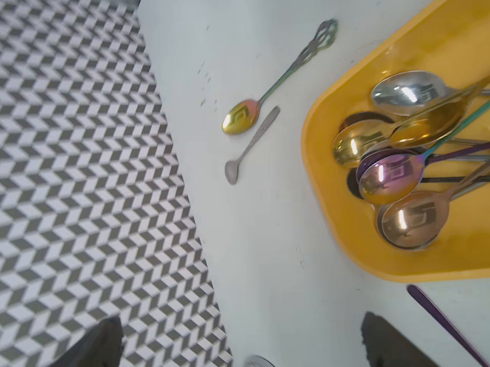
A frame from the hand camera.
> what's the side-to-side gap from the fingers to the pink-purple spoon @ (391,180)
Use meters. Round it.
right 0.14 meters
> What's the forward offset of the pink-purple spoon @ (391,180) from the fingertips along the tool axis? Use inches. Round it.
5 inches
